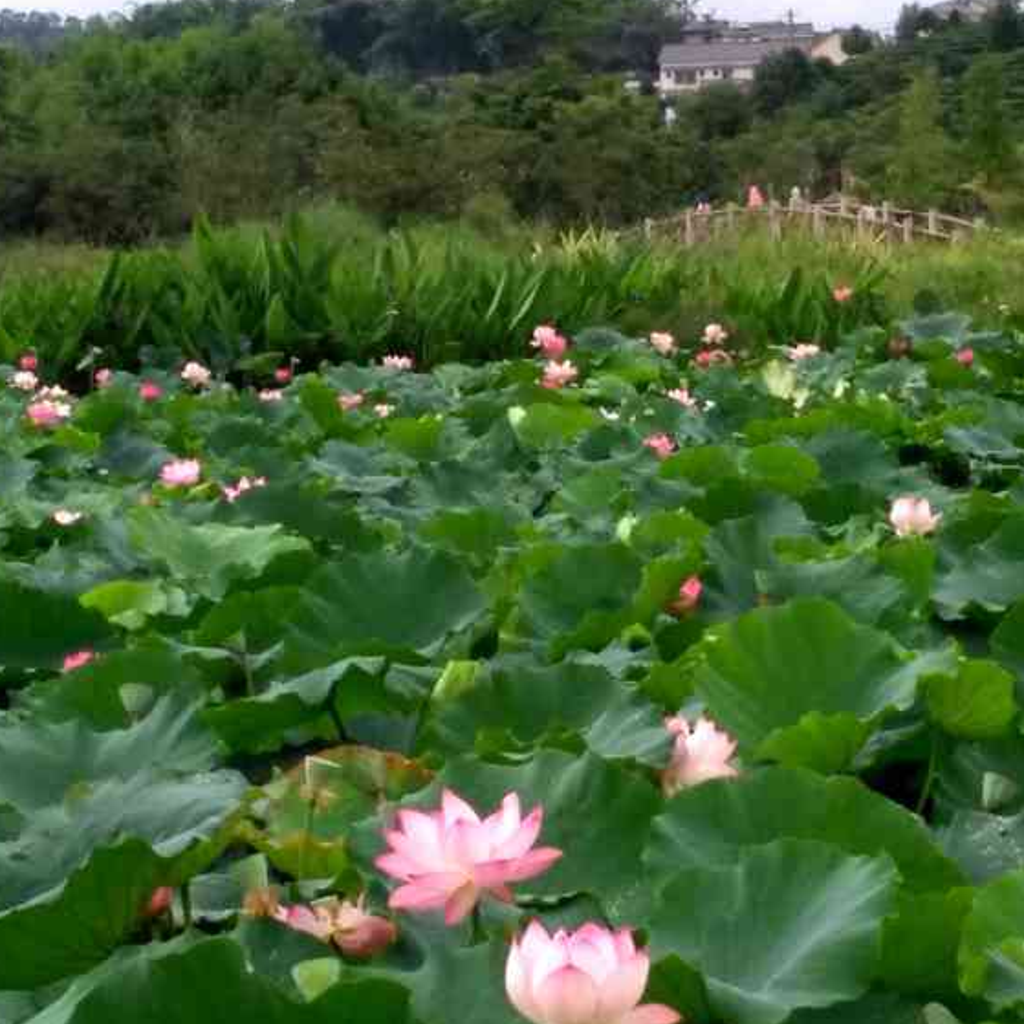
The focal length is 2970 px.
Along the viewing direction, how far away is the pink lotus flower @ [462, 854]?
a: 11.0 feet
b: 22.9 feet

a

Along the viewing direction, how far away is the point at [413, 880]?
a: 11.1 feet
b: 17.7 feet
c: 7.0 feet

a

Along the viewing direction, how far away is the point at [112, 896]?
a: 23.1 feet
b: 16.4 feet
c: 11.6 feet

c

